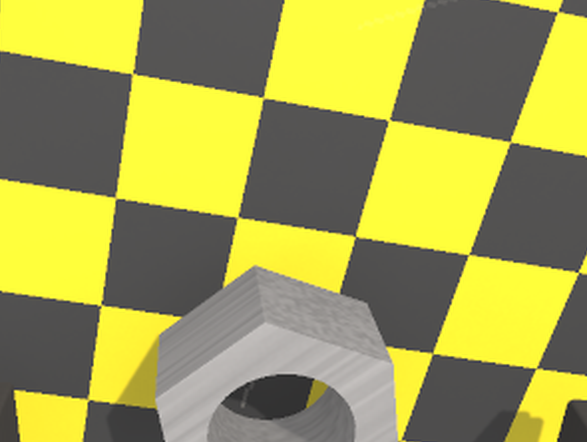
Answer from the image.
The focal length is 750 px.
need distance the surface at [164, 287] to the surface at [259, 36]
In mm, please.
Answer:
39
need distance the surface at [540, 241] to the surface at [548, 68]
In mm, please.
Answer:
26
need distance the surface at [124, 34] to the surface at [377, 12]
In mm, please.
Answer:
32
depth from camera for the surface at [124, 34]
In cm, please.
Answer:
9.7
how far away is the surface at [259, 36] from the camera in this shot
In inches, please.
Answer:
3.9
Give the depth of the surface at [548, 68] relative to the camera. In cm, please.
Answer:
10.6
